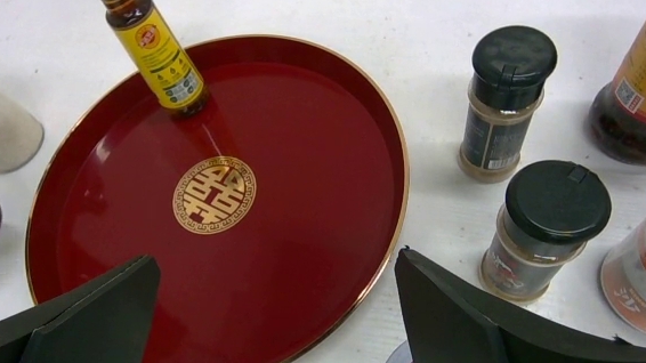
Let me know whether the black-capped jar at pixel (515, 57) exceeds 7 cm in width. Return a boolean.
False

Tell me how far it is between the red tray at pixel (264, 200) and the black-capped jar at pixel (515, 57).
~19.1 cm.

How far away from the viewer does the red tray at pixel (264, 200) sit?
~34.3 cm.

